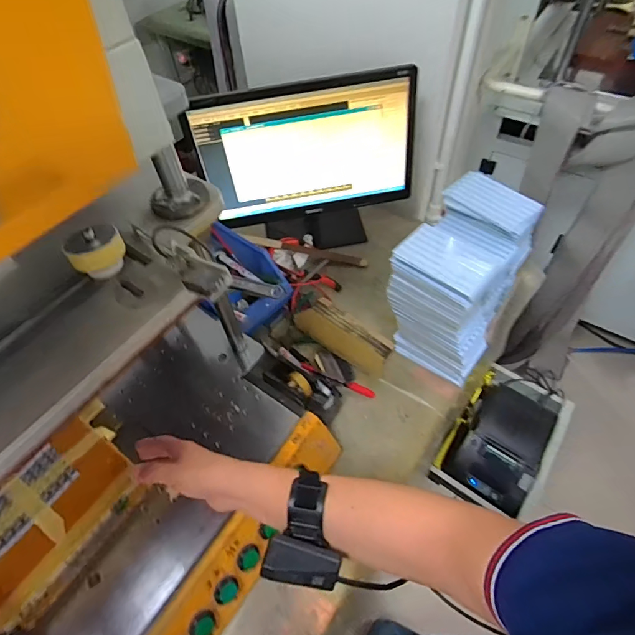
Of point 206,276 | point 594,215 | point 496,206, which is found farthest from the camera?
point 594,215

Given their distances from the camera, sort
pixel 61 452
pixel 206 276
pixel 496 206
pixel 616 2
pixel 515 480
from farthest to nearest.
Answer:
1. pixel 616 2
2. pixel 515 480
3. pixel 496 206
4. pixel 61 452
5. pixel 206 276

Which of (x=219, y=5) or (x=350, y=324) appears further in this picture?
(x=219, y=5)

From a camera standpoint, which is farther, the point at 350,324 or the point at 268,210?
the point at 268,210

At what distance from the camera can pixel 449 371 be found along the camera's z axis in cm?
72.5

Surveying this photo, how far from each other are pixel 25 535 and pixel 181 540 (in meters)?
0.176

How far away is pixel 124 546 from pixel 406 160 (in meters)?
0.819

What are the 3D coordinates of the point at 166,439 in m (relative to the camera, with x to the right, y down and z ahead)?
(-0.178, 0.142, 0.495)

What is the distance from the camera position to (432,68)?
0.799 meters

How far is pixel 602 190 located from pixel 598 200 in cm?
3.2

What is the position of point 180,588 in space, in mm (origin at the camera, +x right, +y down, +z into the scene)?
(-168, 331, 528)

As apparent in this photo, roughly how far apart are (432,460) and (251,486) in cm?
50.3

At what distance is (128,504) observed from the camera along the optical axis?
57.9 cm

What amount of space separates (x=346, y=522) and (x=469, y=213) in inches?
20.33

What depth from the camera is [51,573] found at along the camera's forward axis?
0.482 m

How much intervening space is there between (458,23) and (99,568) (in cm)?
102.4

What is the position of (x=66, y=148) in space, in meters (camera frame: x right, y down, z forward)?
(-0.156, -0.106, 0.250)

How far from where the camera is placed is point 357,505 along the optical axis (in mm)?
403

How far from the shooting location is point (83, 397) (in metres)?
0.336

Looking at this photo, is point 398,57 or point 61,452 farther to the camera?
point 398,57

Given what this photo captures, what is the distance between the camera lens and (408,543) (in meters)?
0.380

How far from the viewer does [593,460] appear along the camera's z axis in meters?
1.350

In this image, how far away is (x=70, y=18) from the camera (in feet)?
0.679
